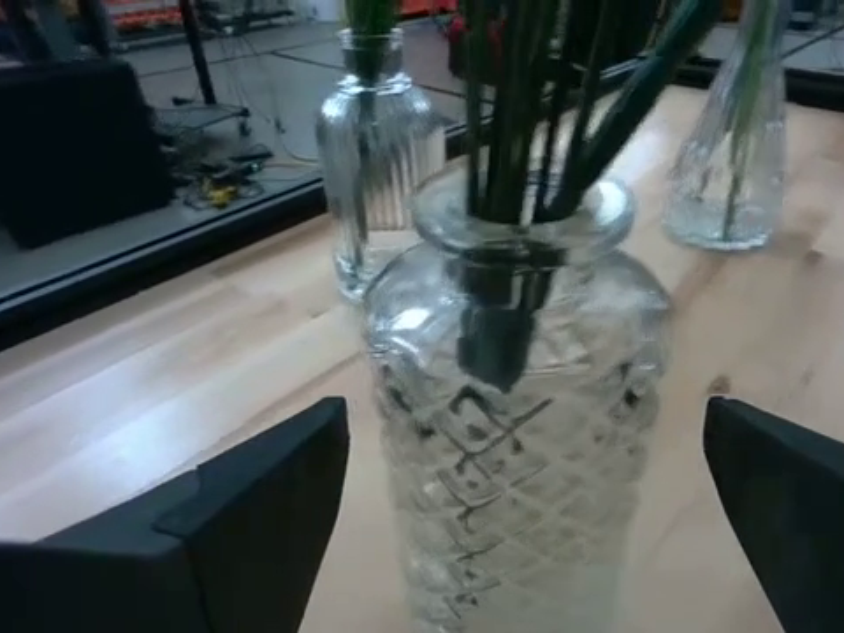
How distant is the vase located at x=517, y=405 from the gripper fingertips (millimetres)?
15 mm from the fingertips.
